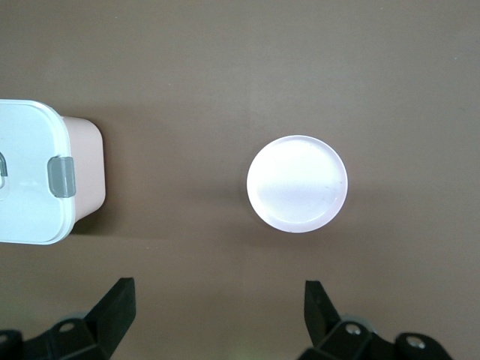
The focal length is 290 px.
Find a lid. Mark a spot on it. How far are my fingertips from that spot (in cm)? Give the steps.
Where the fingertips would meet: pixel (222, 286), depth: about 16.4 cm
Lid: pixel (37, 183), depth: about 46.7 cm
Forward = object depth - fingertip depth = 46.7 - 16.4 = 30.3 cm
Right of the fingertips: about -32.1 cm
Down from the fingertips: about -5.6 cm
Distance = sqrt(forward^2 + right^2 + down^2) = sqrt(30.3^2 + (-32.1)^2 + (-5.6)^2) = 44.5 cm
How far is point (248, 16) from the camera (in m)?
0.524
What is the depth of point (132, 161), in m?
0.602
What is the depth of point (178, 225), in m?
0.611
